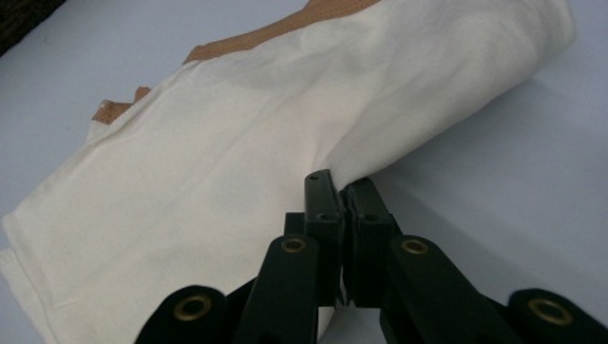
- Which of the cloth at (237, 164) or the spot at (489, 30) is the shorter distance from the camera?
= spot at (489, 30)
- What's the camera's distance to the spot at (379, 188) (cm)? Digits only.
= 12.5
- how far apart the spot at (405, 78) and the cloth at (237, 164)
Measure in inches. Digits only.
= 2.7
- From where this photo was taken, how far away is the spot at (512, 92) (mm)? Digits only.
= 131
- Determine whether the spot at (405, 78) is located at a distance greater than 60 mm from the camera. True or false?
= True
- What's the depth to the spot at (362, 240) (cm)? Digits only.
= 7.5
